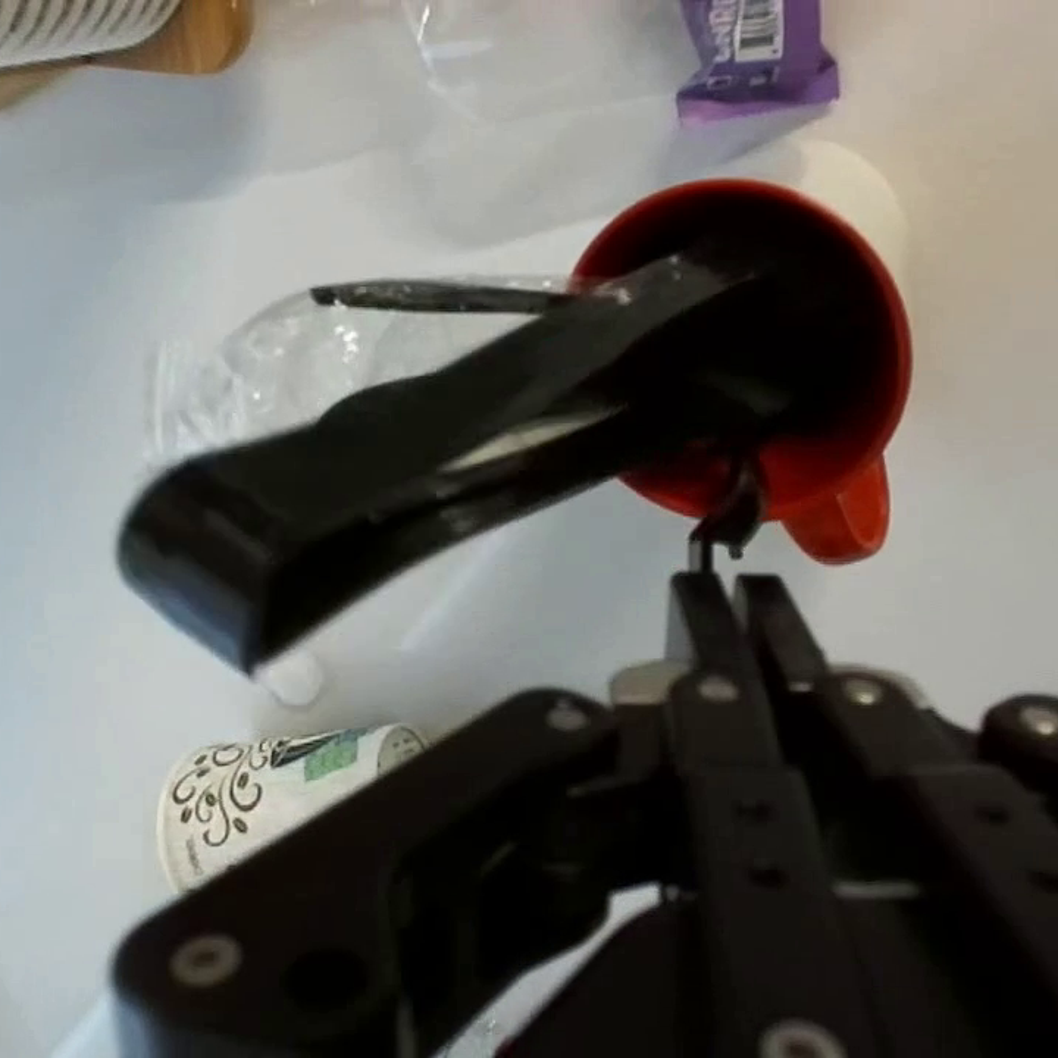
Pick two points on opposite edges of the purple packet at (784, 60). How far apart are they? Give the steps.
Physical size ≈ 4.0 cm
Edges: (700, 60), (833, 60)
Size in pixels = 833 - 700 = 133 px
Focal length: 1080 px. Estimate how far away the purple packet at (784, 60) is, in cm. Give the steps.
Depth = focal length * physical size / size in pixels = 1080 * 4.0 / 133 = 32.5 cm
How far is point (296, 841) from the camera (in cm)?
10.0
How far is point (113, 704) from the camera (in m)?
0.59
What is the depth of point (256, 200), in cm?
41.6
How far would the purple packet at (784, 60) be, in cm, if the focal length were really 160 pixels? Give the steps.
Depth = focal length * physical size / size in pixels = 160 * 4.0 / 133 = 4.8 cm
